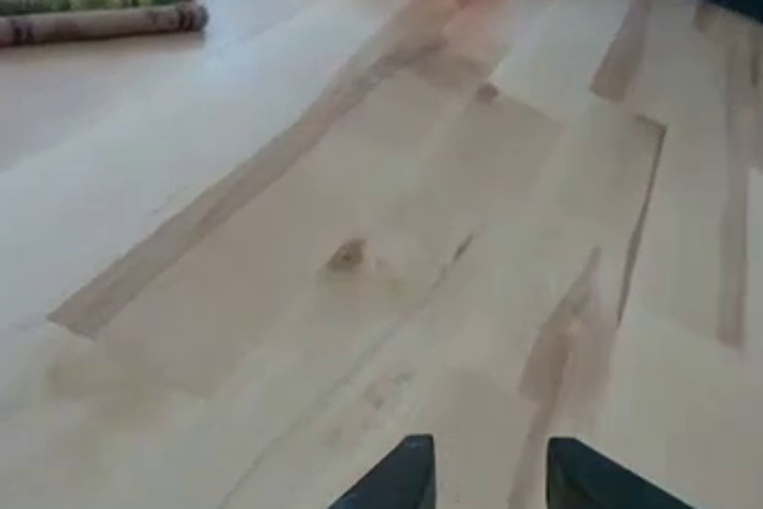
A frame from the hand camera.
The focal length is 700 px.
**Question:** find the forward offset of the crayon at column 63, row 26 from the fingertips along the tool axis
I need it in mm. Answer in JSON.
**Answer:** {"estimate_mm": 165}

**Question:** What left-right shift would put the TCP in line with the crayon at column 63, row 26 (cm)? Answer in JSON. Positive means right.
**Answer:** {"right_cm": -13.7}

